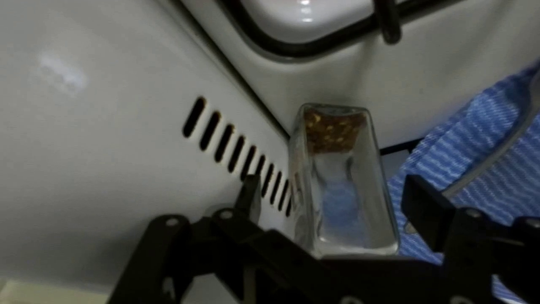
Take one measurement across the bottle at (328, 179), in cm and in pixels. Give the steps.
Physical size ≈ 5.0 cm
Edges: (289, 180), (384, 178)
Size in the image = √((384 - 289)² + (180 - 178)²) = 95 px
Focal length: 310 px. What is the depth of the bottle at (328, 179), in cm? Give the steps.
Depth = focal length × physical size / size in the image = 310 × 5.0 / 95 = 16.3 cm
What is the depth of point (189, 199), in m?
0.125
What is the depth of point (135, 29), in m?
0.110
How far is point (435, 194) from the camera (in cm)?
13.4
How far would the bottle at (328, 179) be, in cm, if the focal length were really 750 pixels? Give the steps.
Depth = focal length × physical size / size in the image = 750 × 5.0 / 95 = 39.5 cm
